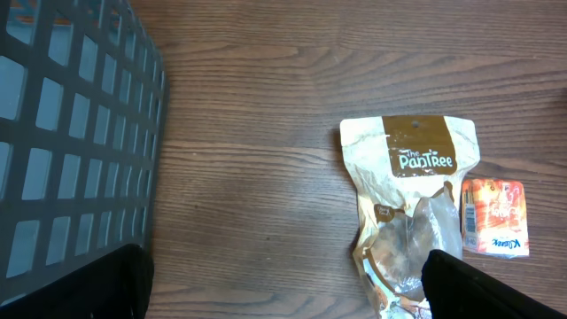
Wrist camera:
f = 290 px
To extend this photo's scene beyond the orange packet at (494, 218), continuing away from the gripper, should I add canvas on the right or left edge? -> Right
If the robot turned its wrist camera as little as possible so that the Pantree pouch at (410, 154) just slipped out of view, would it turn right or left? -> Left
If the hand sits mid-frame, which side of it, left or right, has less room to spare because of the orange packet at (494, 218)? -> Right
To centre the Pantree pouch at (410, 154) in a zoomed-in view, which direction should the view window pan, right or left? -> Right
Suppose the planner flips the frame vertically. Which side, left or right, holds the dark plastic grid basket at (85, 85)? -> Left
